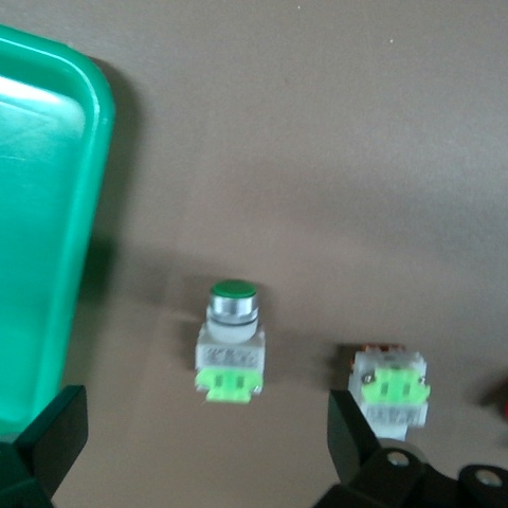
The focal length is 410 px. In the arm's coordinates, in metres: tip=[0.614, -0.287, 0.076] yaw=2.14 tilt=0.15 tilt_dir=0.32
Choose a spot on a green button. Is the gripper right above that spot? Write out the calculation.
Green button: pixel (234, 340)
Where the gripper would land: (218, 349)
Error right in the picture ≈ 0.008 m
Error up in the picture ≈ 0.005 m
Picture right, in the arm's axes = (cos(yaw), sin(yaw)) = (cos(2.14), sin(2.14)) = (-0.539, 0.842)
Picture up, in the arm's axes = (-sin(yaw), cos(yaw)) = (-0.842, -0.539)
Move = error right × picture right + error up × picture up = 0.008 × (-0.539, 0.842) + 0.005 × (-0.842, -0.539) = (-0.009, 0.004) m
Target = tip + move = (0.614, -0.287) + (-0.009, 0.004) = (0.605, -0.283) m
Distance to move = √((-0.009)² + 0.004²) = 0.010 m
Lined up (within 0.02 m)? 0.010 < 0.02, so yes
